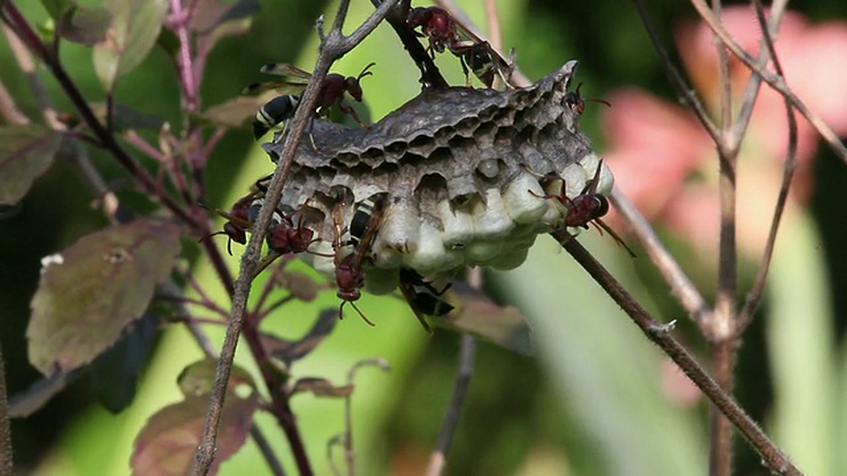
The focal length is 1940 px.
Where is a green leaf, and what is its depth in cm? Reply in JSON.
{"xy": [97, 291], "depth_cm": 39.6}
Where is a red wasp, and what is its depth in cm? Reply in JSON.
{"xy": [360, 249], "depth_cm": 31.5}
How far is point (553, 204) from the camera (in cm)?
31.3
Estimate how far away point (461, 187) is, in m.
0.314
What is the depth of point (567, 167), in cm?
32.2
